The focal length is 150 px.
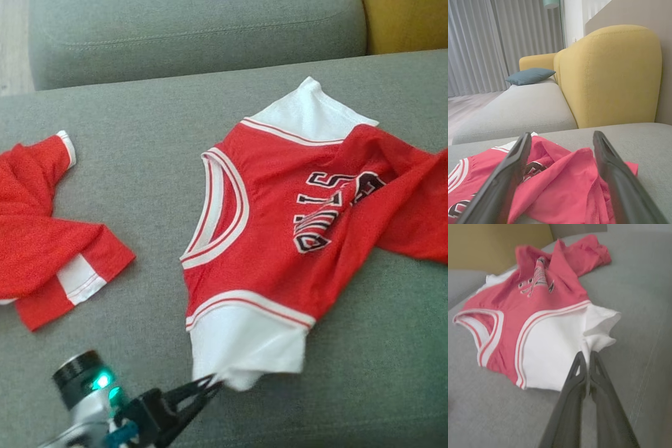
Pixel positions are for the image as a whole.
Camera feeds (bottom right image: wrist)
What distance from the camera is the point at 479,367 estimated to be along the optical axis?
22.6cm

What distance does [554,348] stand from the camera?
5.67 inches

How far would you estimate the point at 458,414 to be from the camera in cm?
18.5

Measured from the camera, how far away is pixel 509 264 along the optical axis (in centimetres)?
67.3

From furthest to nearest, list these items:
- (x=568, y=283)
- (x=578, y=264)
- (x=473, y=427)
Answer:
(x=578, y=264) > (x=568, y=283) > (x=473, y=427)

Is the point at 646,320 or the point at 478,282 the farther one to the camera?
the point at 478,282

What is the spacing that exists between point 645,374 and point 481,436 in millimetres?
192

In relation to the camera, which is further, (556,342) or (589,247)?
(589,247)

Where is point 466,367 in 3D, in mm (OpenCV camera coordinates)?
(-130, 45, 233)

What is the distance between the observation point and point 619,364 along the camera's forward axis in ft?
0.594

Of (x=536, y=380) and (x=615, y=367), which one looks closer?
(x=536, y=380)

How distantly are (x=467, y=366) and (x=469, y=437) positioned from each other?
10.0cm

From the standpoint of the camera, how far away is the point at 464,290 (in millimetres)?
610

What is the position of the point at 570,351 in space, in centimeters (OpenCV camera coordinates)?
(1.0, 1.4, 13.4)

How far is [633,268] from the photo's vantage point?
0.316 meters

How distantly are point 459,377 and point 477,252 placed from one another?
0.675 m

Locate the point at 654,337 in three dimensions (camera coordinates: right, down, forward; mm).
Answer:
(138, 2, 201)

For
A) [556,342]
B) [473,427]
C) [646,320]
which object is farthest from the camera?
[646,320]

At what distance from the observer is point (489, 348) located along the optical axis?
22.0cm

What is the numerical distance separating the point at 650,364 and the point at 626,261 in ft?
0.908

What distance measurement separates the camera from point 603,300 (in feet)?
0.854

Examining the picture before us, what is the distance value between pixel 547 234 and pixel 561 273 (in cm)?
57.9

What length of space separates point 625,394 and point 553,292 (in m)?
0.183
